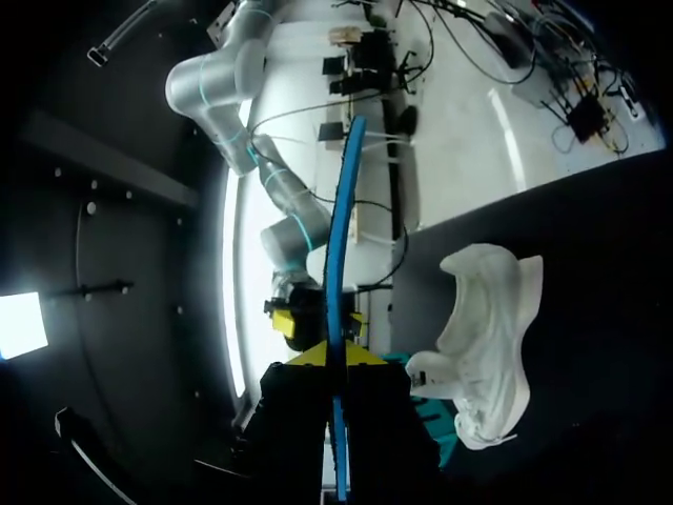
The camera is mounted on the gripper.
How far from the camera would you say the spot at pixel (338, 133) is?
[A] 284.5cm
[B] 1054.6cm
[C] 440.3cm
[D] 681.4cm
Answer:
A
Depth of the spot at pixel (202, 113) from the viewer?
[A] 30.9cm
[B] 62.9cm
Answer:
A
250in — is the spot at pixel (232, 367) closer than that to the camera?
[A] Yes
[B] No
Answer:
A
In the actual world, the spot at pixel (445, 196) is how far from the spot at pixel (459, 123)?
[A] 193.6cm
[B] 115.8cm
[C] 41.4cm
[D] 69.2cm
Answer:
D
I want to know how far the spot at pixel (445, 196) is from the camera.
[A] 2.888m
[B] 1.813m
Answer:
B
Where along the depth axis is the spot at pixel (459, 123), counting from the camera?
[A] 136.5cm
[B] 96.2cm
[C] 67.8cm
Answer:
A
